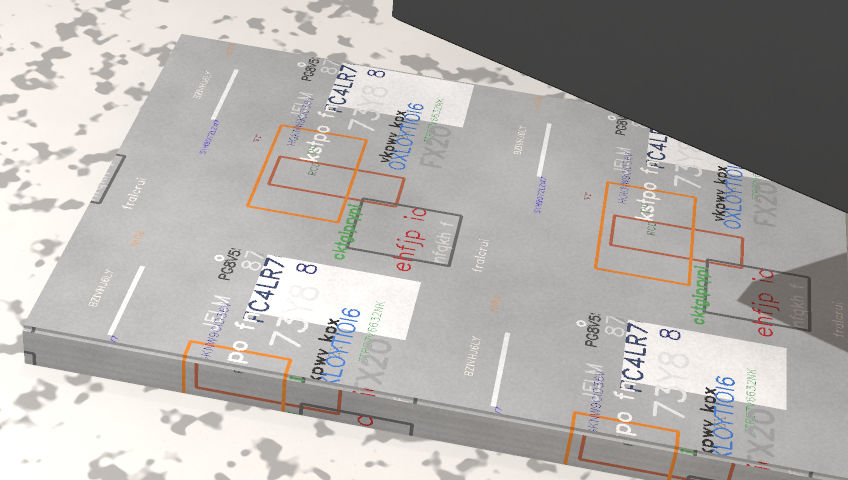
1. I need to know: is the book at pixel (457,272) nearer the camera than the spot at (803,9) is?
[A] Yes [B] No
B
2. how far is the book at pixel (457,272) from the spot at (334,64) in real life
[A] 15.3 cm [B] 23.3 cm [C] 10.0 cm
C
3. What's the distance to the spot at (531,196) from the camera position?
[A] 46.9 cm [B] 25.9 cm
A
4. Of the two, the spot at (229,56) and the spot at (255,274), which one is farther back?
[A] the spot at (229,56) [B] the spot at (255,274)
A
